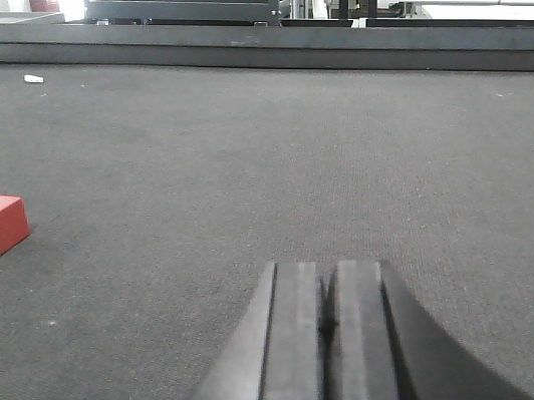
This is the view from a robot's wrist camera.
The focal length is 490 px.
Looking down from my wrist, is the block near column 16, row 217 off to my left?
Answer: yes
What is the distance between the camera and the block near column 16, row 217, in cm? Number only.
Answer: 40.7
